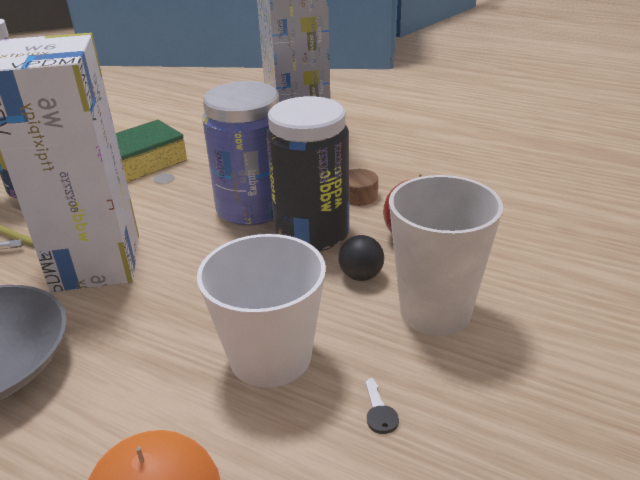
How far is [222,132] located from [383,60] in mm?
484

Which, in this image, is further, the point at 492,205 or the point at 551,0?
the point at 551,0

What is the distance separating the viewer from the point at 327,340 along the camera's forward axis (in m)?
0.498

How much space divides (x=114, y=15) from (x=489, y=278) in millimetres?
752

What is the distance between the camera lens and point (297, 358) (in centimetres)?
45.0

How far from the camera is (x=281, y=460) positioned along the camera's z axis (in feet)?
1.341

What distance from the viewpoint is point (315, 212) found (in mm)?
566

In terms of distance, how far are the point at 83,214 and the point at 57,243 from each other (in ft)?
0.120

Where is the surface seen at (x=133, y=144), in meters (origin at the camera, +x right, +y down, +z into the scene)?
(-0.211, -0.108, 0.722)

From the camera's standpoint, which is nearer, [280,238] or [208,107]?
[280,238]

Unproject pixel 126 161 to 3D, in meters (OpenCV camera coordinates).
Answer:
(-0.214, -0.087, 0.706)

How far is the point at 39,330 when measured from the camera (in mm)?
506

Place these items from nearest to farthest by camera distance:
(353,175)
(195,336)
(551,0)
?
(195,336) < (353,175) < (551,0)

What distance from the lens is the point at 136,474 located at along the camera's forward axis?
32.4 cm

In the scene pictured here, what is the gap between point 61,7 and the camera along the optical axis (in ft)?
3.943

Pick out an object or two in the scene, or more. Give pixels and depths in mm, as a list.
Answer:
- ball (361,258): 533 mm
- cylinder (362,187): 649 mm

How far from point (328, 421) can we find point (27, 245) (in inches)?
14.39

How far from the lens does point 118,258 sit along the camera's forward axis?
551mm
